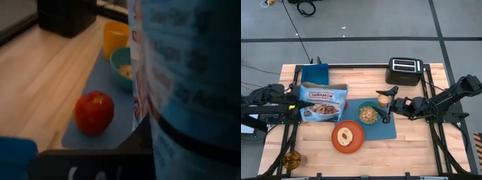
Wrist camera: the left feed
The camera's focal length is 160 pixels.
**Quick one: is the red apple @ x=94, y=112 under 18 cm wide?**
Yes

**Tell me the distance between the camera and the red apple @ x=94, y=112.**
28.5 cm

